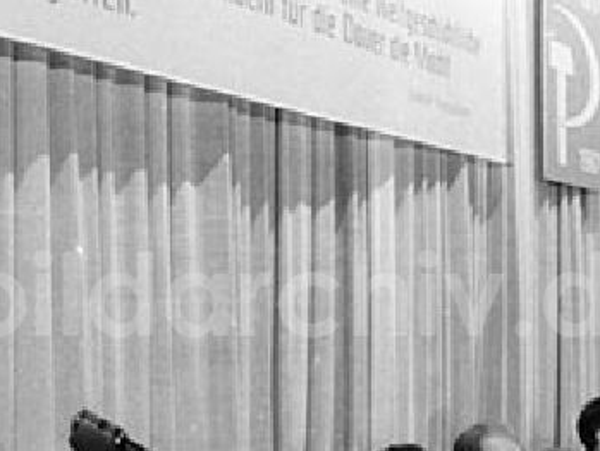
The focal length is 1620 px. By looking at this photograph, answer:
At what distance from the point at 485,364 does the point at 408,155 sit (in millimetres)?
1106

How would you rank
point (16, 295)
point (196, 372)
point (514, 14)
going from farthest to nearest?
1. point (514, 14)
2. point (196, 372)
3. point (16, 295)

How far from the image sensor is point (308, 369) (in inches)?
198

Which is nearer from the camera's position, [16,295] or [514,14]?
[16,295]

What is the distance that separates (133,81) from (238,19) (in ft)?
1.01

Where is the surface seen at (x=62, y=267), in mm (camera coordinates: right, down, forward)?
(-558, 99, 3791)

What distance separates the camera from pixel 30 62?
3677mm

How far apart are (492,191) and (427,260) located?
2.61ft

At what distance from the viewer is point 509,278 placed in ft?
22.4

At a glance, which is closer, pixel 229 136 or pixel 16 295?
pixel 16 295

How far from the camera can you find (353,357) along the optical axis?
530 cm

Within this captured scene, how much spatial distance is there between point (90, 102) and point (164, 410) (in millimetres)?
836

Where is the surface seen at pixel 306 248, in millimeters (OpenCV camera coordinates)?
(21, 73, 5048)

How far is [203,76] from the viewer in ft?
13.0

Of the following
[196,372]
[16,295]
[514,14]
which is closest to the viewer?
[16,295]

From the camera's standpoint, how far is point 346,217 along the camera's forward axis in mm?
5312

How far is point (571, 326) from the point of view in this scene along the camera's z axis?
302 inches

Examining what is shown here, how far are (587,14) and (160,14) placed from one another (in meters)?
4.33

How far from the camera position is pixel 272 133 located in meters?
4.84

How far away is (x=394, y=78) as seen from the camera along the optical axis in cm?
512

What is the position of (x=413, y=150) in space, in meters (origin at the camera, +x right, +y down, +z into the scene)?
(0.41, -0.27, 5.90)

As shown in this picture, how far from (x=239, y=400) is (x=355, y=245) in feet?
3.13
